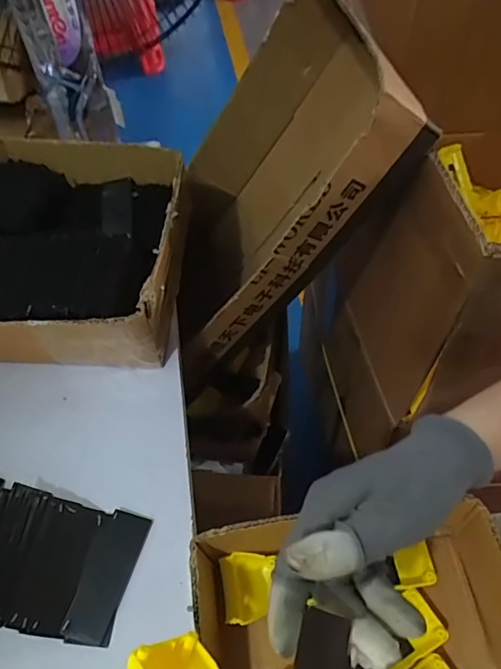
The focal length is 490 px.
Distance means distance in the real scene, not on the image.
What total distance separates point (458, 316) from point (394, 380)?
0.461 feet

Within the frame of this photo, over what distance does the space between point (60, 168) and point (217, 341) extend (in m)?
0.234

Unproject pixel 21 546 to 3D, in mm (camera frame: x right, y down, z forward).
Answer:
(-166, 155, 343)

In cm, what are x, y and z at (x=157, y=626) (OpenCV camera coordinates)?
(-6.6, 20.7, 32.1)

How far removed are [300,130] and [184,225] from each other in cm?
15.7

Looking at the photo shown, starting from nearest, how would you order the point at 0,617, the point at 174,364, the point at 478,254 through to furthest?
the point at 0,617, the point at 478,254, the point at 174,364

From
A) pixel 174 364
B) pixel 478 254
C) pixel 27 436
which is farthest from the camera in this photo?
pixel 174 364

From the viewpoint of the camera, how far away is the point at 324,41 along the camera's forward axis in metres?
0.553

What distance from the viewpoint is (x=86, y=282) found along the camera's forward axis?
1.549 feet

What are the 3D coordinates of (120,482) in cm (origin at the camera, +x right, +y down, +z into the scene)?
(-10.6, 12.3, 39.1)

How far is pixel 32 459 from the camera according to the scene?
1.314 ft

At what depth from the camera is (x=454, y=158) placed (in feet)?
2.947

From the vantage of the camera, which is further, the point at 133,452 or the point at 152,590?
the point at 133,452

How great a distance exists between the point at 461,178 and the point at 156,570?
0.856 meters

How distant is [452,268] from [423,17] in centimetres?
59.3

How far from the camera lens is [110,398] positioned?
0.436 m

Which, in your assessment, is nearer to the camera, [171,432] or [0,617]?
[0,617]

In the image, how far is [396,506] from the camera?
0.224 meters

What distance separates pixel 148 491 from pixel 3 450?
126mm

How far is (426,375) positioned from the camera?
0.484m

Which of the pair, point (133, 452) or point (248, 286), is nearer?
point (133, 452)

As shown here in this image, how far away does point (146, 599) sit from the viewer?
33.3cm

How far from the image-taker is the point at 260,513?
67.7 centimetres
